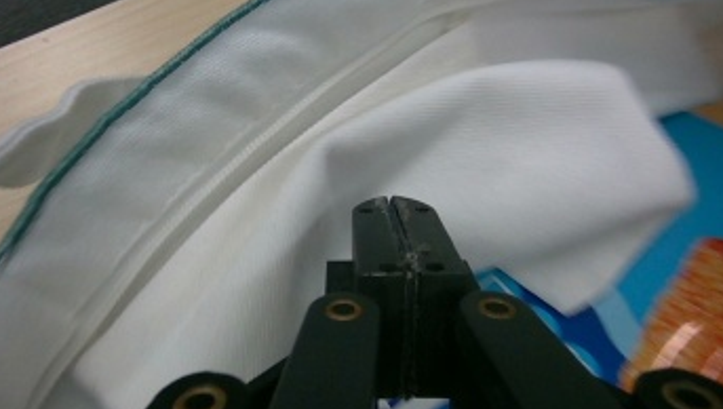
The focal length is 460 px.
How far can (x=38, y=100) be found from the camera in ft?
0.852

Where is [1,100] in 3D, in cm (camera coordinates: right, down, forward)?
(-20.8, -6.0, 25.8)

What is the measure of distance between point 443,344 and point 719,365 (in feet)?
0.352

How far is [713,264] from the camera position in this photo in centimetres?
14.2

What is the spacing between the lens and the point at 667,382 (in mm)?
60

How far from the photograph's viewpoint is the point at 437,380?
81 mm

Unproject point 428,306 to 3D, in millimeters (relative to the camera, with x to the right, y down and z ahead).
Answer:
(12, 18, 80)

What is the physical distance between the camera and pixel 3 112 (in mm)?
254

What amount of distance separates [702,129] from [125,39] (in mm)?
302

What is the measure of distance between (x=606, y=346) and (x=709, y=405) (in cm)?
8.7

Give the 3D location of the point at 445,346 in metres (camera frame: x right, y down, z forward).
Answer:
(0.015, 0.025, 0.080)

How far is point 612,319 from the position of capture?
0.139m

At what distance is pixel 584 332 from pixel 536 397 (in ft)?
0.325

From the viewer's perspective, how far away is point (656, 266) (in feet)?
0.470

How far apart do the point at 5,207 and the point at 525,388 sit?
266 mm

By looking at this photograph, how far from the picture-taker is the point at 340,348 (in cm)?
6.3

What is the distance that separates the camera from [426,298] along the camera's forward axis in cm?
8.0
